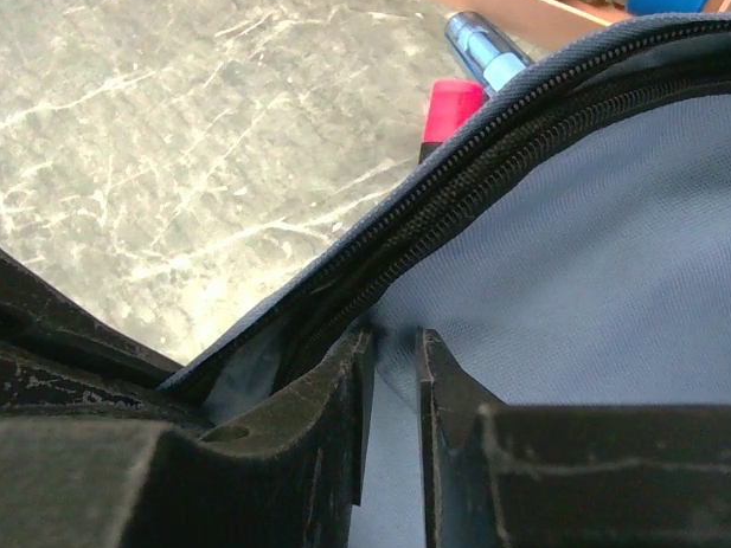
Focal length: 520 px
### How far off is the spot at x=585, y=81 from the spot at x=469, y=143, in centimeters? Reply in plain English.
The segment joining the spot at x=469, y=143 and the spot at x=585, y=81 has a length of 3.4 cm.

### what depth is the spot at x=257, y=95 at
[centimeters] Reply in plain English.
The camera sees the spot at x=257, y=95 at a depth of 31.8 cm.

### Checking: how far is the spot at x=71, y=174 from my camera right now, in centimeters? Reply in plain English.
Measured from the camera, the spot at x=71, y=174 is 36.7 cm away.

